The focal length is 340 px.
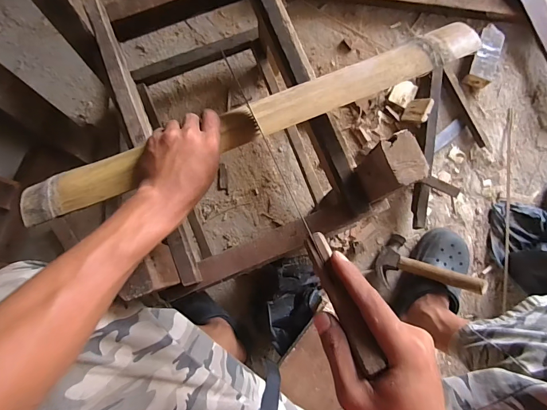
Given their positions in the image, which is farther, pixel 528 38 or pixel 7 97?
pixel 528 38

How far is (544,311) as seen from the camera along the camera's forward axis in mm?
515

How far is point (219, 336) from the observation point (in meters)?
0.630

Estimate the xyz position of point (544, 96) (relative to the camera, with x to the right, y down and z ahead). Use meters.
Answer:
(0.708, -0.284, 0.883)

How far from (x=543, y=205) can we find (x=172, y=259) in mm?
890

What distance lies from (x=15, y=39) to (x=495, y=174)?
1.265m

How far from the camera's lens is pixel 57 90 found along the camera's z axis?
0.843 m

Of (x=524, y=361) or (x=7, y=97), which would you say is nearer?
(x=524, y=361)

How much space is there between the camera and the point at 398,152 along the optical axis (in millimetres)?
383

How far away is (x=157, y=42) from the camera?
859 mm

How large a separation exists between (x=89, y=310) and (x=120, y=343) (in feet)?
0.391

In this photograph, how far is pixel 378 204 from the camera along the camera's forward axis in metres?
0.518

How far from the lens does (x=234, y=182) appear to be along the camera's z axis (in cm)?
80.5

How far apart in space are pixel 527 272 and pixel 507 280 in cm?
4.9

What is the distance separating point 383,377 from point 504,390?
10.90 inches

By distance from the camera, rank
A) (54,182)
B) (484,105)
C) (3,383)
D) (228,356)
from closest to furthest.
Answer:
(3,383), (54,182), (228,356), (484,105)

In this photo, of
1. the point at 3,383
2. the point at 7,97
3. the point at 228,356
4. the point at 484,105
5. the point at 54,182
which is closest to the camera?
the point at 3,383

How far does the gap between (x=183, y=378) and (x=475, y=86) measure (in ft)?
2.910

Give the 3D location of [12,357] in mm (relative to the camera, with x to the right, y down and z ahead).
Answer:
(-178, 104, 231)

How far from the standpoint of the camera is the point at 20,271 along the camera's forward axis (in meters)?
0.349

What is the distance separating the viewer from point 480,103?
2.747 feet

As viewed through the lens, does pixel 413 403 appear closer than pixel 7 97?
Yes

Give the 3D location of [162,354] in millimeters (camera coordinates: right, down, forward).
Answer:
(-132, 178, 402)
